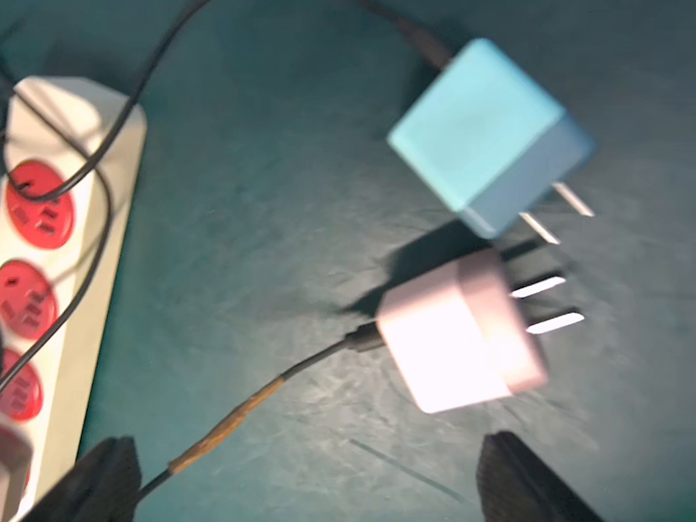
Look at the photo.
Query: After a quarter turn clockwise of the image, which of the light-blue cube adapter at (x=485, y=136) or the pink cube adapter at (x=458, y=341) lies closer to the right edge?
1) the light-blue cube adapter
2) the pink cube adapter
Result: 1) the light-blue cube adapter
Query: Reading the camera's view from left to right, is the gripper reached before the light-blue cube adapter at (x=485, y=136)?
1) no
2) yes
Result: 2) yes
